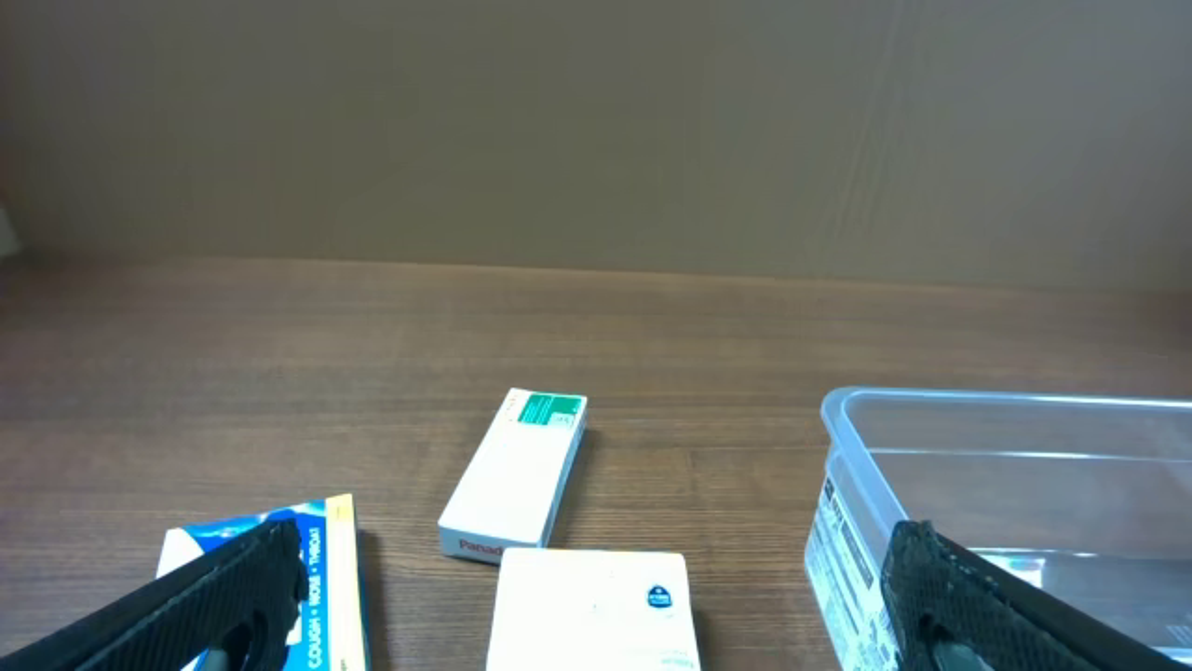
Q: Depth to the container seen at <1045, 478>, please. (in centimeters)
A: The camera is 29.7 cm from the container seen at <1045, 478>.
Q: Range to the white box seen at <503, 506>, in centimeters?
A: Approximately 30.0 cm.
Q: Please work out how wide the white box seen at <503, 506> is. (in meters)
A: I'd put it at 0.053 m.
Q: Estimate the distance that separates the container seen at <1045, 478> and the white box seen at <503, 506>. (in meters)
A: I'd say 0.270 m.
